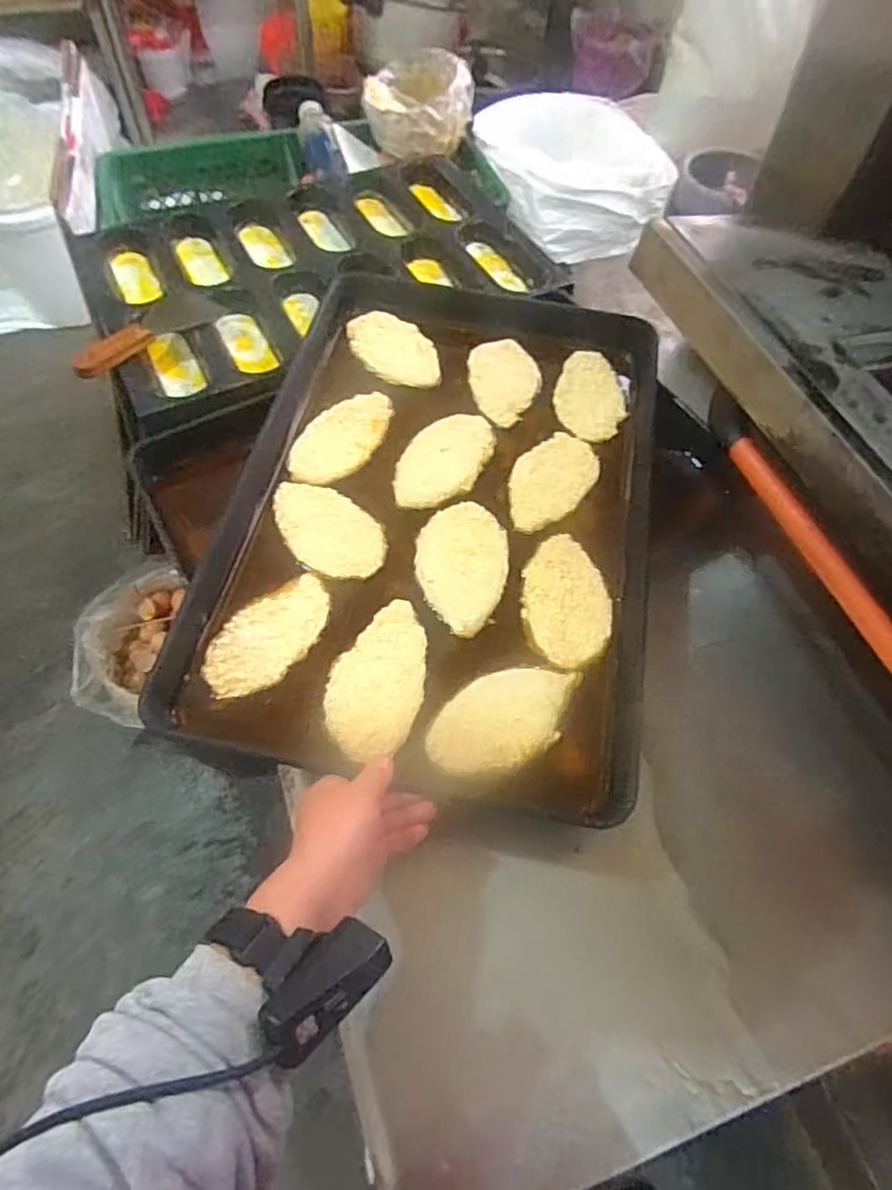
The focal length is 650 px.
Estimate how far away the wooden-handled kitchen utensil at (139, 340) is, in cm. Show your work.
Edges: (72, 367), (211, 300)
Actual size ≈ 19.4 cm
Size in the image = √((211 - 72)² + (367 - 300)²) = 154 px
Depth = focal length × actual size / size in the image = 650 × 19.4 / 154 = 81.9 cm
